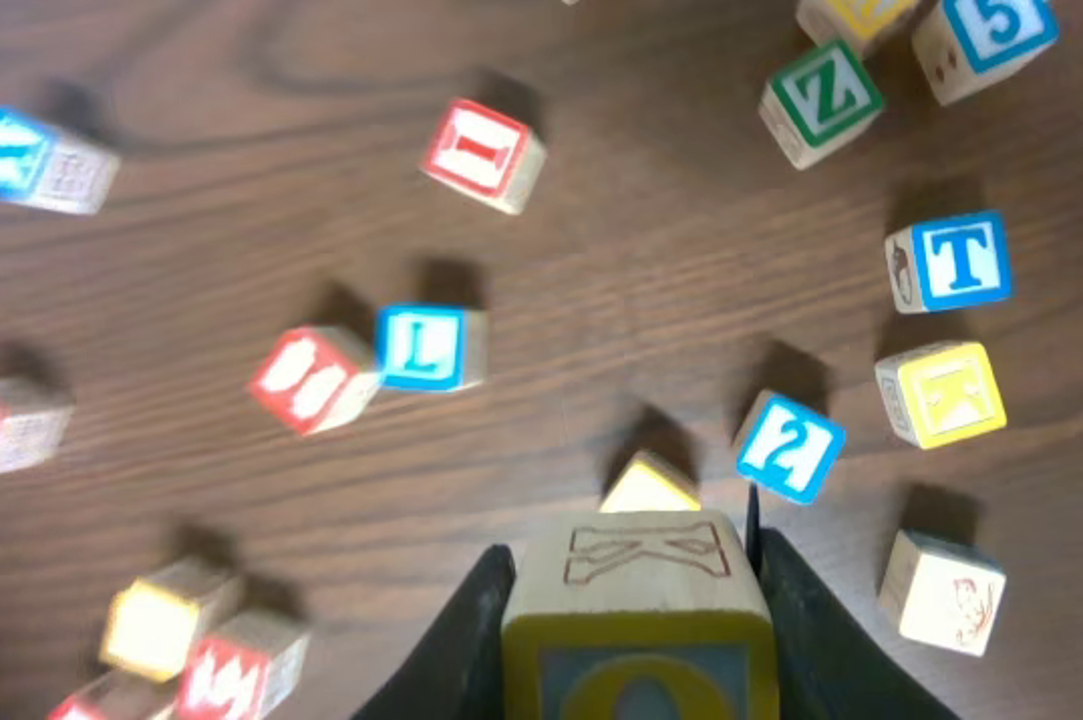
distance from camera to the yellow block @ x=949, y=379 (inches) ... 8.8
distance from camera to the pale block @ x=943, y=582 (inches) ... 8.9
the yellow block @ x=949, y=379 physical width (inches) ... 1.2
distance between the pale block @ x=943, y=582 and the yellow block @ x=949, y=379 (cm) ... 7.1
